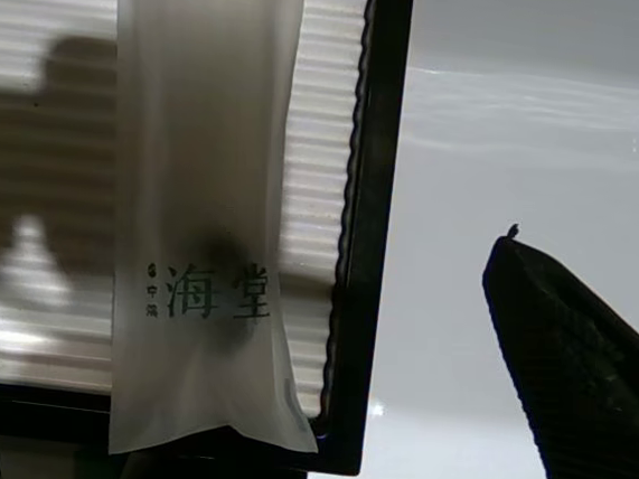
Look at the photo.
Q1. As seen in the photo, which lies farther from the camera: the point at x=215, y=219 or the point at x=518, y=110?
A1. The point at x=518, y=110.

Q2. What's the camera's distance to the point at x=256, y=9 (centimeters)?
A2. 14.4 centimetres.

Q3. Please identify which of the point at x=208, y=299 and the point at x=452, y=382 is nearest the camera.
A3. The point at x=208, y=299.

